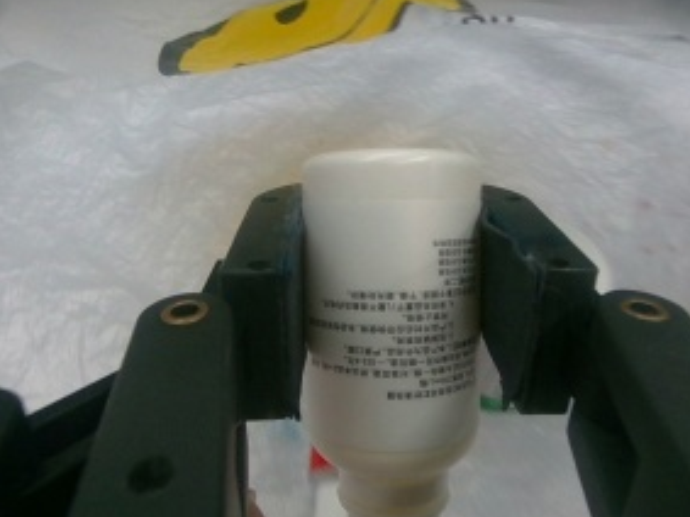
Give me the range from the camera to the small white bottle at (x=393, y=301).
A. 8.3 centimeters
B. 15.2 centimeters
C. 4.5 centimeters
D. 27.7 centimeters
A

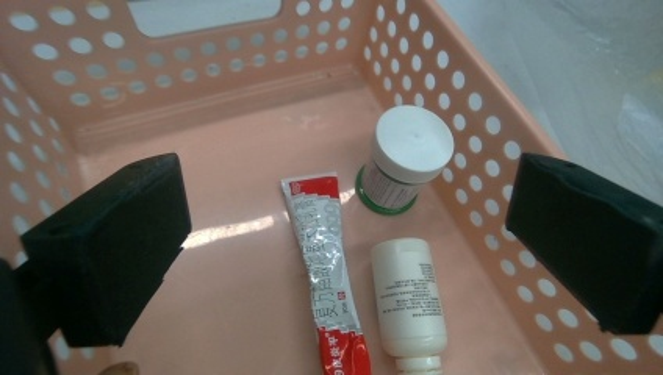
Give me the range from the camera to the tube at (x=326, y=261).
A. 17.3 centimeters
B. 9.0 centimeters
A

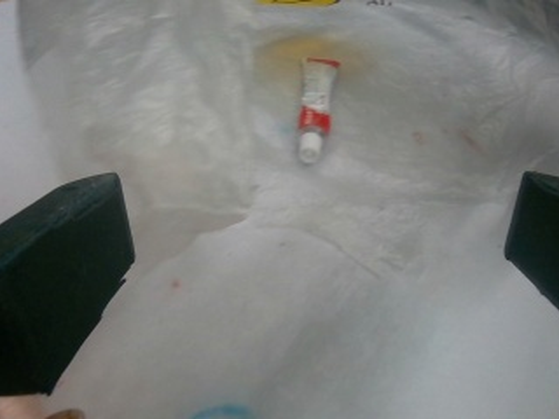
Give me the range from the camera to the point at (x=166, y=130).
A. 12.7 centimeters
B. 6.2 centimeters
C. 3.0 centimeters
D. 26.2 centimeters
D

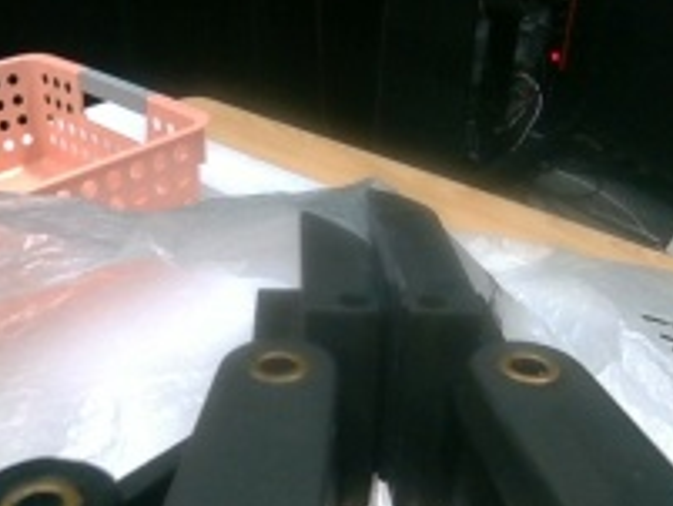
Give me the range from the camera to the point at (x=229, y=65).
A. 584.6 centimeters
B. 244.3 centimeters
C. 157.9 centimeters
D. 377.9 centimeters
C

